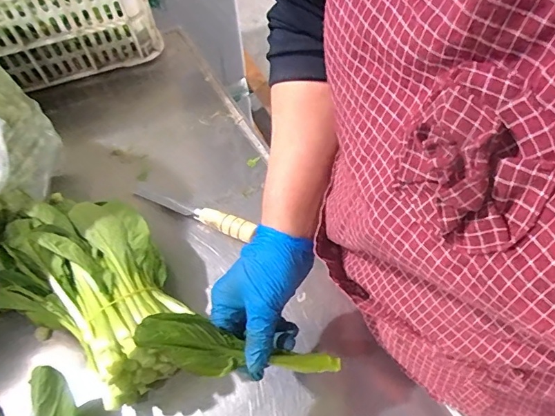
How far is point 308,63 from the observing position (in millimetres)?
377

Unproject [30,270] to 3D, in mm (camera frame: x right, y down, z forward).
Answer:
(-261, 66, 500)

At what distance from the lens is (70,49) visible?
31.49 inches

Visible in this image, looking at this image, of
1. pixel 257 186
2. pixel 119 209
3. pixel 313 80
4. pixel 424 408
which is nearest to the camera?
pixel 313 80

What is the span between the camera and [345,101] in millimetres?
252

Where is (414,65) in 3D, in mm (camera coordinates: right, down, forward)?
(62, -64, 194)

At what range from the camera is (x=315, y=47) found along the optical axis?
0.380 m

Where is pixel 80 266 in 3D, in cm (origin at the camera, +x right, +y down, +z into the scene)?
(-20.2, 6.0, 48.2)

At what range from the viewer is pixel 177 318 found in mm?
366

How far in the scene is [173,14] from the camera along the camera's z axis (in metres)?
1.065

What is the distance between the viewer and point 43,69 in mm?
833

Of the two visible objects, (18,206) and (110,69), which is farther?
(110,69)

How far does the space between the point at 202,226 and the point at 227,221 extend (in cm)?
4.6

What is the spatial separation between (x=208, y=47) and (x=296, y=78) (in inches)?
33.18

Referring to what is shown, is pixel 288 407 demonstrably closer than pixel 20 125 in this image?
Yes

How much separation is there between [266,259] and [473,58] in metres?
0.249

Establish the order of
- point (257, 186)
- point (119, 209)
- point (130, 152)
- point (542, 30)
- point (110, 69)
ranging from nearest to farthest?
point (542, 30), point (119, 209), point (257, 186), point (130, 152), point (110, 69)

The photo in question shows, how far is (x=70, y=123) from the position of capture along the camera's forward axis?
0.809 metres

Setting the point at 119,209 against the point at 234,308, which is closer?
the point at 234,308

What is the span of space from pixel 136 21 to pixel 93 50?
9.4 centimetres

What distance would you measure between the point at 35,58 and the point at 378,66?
0.769m

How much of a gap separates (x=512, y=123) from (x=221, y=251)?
45.6 centimetres

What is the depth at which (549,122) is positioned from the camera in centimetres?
15.3
